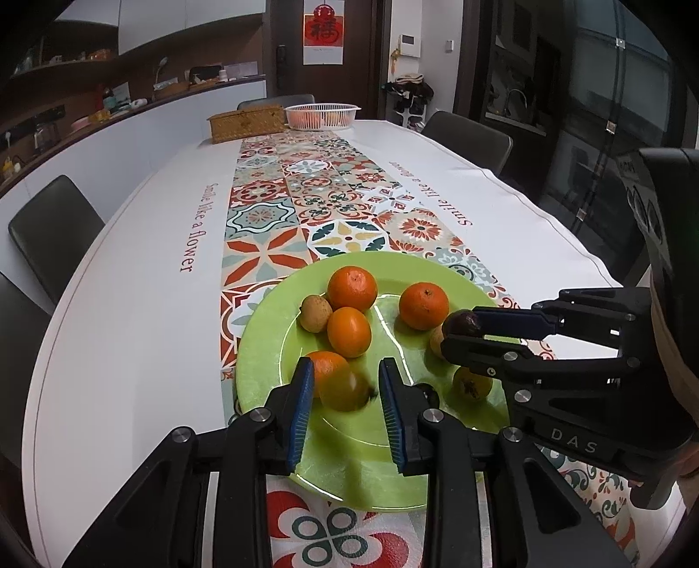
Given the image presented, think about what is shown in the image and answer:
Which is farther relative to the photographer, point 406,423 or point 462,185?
point 462,185

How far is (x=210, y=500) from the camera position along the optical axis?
0.392ft

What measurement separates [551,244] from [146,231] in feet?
2.21

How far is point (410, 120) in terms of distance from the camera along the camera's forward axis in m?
1.76

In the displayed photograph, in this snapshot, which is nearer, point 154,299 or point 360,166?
point 154,299

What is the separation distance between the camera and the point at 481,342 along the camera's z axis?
0.13 m

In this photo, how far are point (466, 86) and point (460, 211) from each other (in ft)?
5.68

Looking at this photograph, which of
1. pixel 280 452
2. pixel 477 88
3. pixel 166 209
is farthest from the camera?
pixel 477 88

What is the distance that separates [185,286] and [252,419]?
0.24 metres

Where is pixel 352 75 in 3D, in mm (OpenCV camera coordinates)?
(53, -1901, 1724)

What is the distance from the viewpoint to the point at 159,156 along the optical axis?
1323 millimetres

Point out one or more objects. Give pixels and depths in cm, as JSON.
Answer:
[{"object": "small tan fruit", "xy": [315, 313], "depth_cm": 19.9}, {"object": "dark purple fruit", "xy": [461, 322], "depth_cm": 15.1}, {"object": "white basket", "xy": [322, 116], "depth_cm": 75.6}, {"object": "white tablecloth", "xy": [130, 328], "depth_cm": 21.3}, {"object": "wicker box", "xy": [246, 124], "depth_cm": 72.0}, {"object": "blurred yellow-green tomato-like fruit", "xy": [344, 388], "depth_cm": 15.8}]

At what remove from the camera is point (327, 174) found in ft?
1.53

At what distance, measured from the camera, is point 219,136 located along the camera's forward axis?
71.8 cm

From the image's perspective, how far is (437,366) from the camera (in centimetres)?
19.4

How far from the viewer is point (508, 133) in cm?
162.4

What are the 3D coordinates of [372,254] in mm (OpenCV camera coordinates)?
(25, -42, 261)

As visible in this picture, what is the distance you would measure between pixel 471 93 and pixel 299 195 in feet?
5.99
